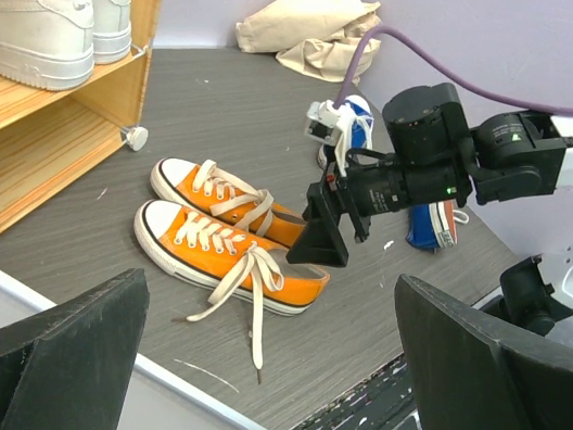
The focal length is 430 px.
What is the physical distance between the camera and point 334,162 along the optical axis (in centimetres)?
46.4

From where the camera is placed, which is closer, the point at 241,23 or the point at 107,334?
the point at 107,334

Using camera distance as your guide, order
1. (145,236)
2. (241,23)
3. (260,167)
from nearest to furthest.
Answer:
(145,236) → (260,167) → (241,23)

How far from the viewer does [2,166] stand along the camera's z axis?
0.509 m

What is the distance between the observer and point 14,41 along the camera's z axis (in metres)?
0.396

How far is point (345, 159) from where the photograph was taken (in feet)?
1.506

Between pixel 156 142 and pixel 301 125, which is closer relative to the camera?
pixel 156 142

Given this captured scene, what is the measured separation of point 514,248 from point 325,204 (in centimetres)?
64.6

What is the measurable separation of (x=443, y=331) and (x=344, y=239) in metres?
0.575

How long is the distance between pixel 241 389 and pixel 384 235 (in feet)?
1.231

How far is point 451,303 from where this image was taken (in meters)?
0.113

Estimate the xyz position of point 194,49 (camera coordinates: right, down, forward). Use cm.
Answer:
(-18.7, -33.7, 87.6)

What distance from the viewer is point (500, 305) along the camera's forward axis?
2.053ft

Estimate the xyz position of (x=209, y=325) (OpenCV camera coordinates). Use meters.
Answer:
(-0.090, 0.130, 0.498)

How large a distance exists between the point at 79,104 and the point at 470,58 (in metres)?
0.743

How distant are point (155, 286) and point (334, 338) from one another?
238 millimetres

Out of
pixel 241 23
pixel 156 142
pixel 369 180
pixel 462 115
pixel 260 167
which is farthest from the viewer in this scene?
pixel 241 23

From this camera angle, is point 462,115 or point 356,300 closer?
point 462,115

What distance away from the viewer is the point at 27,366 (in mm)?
75

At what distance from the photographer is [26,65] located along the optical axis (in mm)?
410

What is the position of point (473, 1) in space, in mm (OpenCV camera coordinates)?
(367, -418, 854)

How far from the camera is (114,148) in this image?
60.1cm

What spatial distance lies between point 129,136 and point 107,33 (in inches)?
6.86
